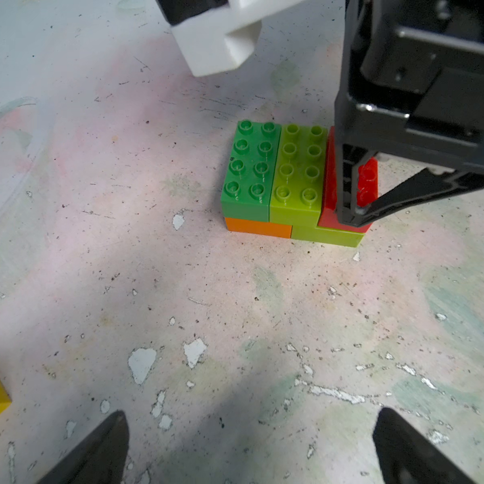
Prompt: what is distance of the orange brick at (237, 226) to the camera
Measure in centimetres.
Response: Approximately 19.3 centimeters.

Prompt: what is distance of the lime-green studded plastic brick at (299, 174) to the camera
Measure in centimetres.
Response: Approximately 17.0 centimeters.

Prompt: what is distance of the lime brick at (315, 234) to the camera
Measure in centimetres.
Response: Approximately 18.6 centimeters.

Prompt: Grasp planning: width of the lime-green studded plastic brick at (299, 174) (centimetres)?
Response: Approximately 3.0 centimeters.

